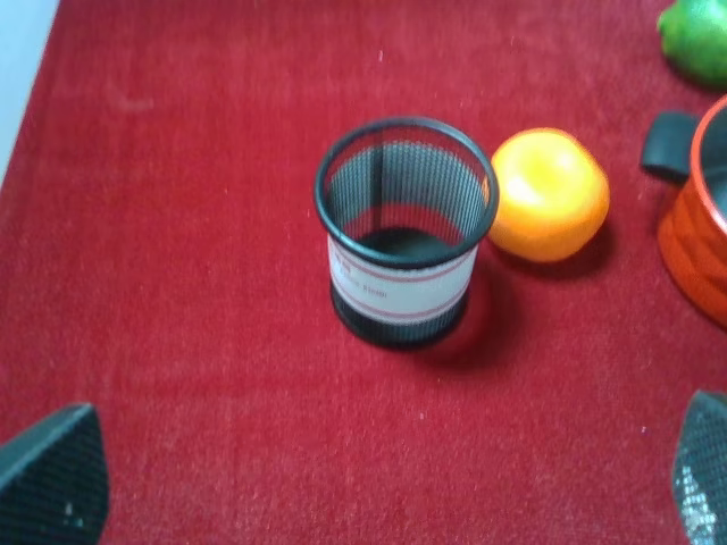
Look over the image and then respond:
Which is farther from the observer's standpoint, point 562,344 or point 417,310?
point 562,344

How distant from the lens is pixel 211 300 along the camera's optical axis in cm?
41.2

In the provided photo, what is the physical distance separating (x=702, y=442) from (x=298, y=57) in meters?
0.463

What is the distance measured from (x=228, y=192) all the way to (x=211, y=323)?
96mm

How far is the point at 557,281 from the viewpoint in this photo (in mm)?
420

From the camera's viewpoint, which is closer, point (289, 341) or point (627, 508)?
point (627, 508)

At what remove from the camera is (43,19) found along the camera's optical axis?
0.538m

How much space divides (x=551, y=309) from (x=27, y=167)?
352 mm

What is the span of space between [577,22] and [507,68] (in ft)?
0.256

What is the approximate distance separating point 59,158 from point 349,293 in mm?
240

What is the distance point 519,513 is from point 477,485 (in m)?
0.024

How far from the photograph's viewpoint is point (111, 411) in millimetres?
376

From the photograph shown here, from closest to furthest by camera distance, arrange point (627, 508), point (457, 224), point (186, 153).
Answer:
point (627, 508) → point (457, 224) → point (186, 153)

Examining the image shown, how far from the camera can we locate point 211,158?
469 millimetres

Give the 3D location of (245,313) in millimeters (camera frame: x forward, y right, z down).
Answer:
(408, -69, 26)

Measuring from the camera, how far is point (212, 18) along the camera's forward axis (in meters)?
0.542

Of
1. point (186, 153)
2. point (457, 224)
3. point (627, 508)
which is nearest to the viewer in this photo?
point (627, 508)

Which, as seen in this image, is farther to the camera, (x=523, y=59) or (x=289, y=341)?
(x=523, y=59)

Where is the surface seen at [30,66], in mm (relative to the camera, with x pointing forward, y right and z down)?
(512, -245, -149)

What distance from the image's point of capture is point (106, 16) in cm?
54.4

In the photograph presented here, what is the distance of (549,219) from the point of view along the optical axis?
38.4cm

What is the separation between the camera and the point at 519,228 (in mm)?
393

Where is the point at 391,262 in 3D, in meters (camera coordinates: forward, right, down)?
(0.316, 0.013, -0.003)
